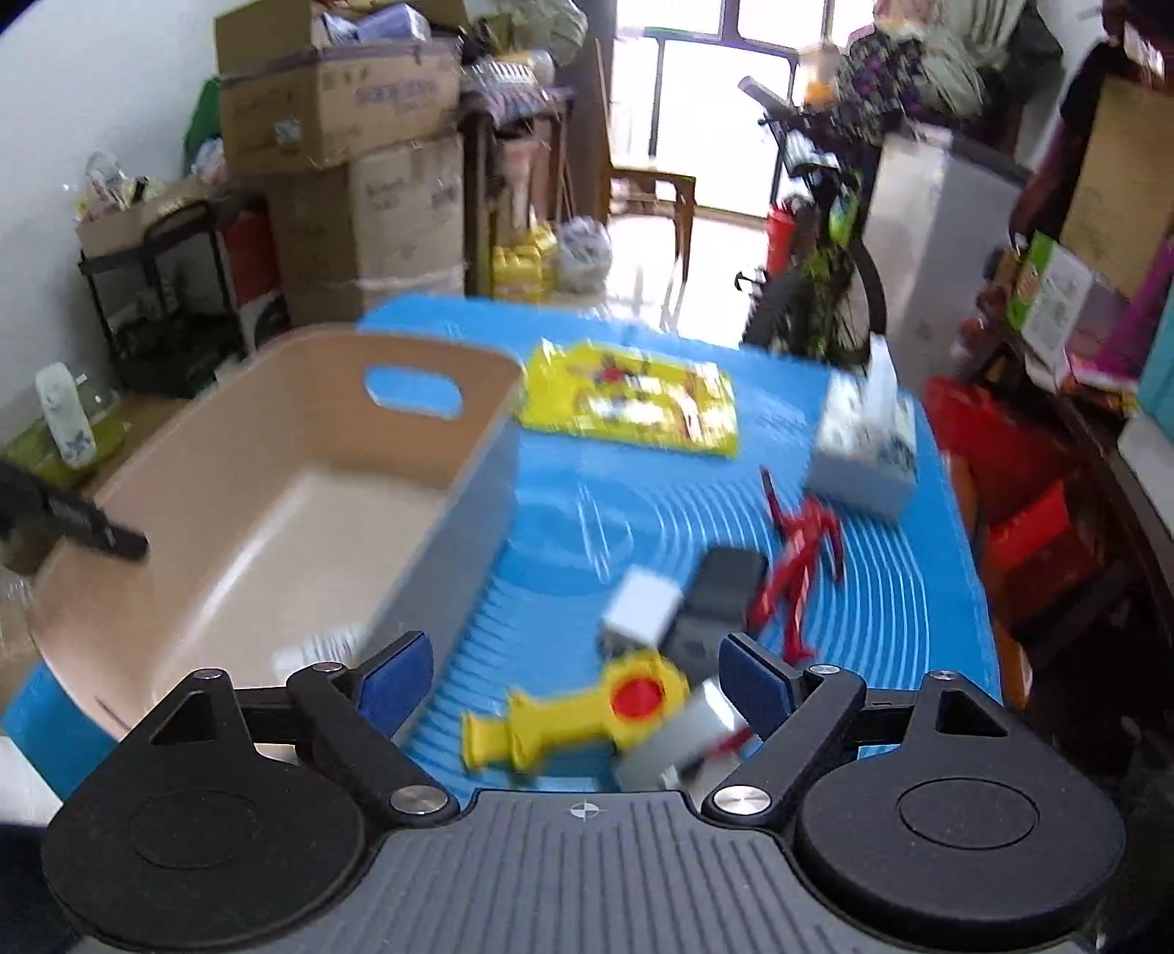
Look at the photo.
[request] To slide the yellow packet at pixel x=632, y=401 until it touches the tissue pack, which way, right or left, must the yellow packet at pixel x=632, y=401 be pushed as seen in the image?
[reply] right
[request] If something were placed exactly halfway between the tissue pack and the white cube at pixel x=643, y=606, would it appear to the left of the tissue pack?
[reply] yes
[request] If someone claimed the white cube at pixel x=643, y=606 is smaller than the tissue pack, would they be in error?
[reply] no
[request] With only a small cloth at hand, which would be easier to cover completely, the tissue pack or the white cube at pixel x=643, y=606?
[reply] the white cube
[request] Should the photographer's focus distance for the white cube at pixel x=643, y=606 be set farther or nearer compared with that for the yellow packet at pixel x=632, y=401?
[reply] nearer
